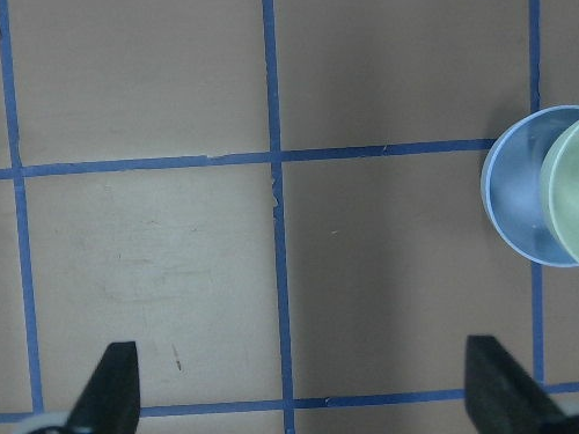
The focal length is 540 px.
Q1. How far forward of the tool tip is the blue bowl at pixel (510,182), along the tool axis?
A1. Around 0.333 meters.

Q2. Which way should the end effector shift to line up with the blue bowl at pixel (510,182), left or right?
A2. Right.

